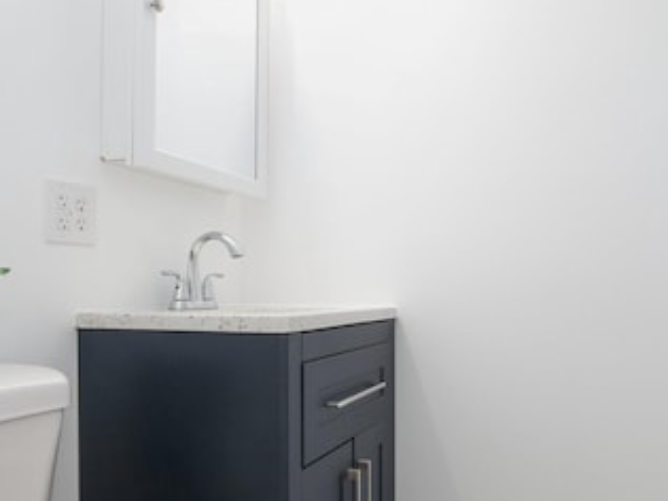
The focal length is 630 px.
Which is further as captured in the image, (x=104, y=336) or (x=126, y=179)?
(x=126, y=179)

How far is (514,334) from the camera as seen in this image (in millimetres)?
1561

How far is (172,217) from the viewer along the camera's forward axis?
1597 millimetres

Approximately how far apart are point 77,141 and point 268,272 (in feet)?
2.26

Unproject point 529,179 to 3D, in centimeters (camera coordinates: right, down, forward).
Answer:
(49, -17, 157)

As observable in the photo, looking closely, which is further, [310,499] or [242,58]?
[242,58]

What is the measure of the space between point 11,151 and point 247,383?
0.59 meters

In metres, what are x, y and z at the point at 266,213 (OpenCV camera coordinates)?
(-0.19, -0.10, 1.85)

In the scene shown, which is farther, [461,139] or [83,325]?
[461,139]

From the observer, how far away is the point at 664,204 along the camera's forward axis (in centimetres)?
145

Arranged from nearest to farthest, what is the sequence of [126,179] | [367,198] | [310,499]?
[310,499], [126,179], [367,198]

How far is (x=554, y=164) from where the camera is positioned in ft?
5.09

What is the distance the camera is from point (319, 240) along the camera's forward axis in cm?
178

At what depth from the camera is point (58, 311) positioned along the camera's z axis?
48.7 inches

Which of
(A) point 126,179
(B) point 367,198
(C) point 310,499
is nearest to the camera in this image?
(C) point 310,499

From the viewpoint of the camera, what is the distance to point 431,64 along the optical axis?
168 centimetres

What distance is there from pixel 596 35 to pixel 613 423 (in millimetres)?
929

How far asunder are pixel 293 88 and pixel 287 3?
25 cm

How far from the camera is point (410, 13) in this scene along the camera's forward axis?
1718mm

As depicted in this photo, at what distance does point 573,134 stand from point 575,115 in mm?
46

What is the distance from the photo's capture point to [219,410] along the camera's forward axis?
1.11 m

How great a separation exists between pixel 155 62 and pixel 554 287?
1057mm

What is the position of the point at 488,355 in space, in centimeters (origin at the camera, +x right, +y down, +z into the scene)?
(39, 27, 158)
